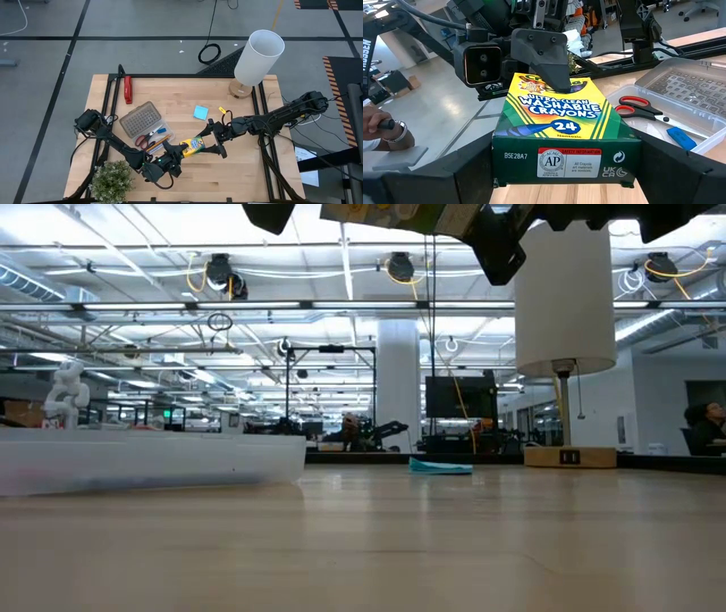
Needed: the hand-frame displacement taking the fingertips to the blue pen at (682, 137). Use a full sentence.
In gripper coordinates, the offset from the fingertips to the blue pen at (682, 137) is 22.4 cm to the right, 10.8 cm down and 17.6 cm forward.

